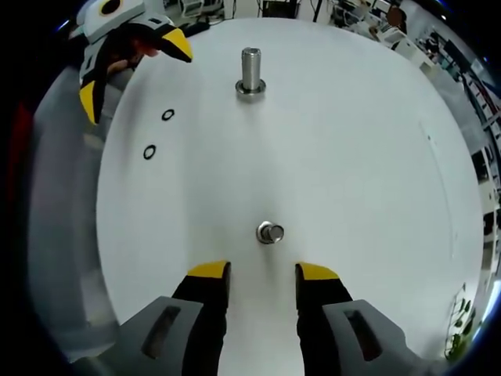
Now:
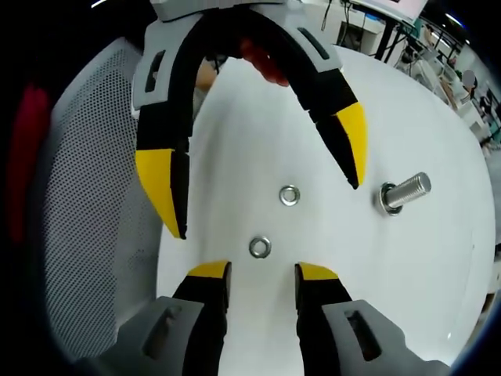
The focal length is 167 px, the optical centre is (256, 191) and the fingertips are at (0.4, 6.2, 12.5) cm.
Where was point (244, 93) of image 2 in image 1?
[154, 71]
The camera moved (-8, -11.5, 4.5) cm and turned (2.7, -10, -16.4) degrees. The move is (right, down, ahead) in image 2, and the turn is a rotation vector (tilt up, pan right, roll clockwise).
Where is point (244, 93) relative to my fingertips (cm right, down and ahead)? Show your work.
Same point in image 1: (154, 71)
Lens distortion: too large to triangulate
Depth by eye ~ 20.1 cm
Right of the camera ~ -1.7 cm
Down from the camera ~ -13.5 cm
From the fingertips = (right, down, depth) - fingertips = (-1.7, -13.5, 20.1) - (0.4, 6.2, 12.5) = (-2.1, -19.7, 7.6) cm
Between the fingers? no
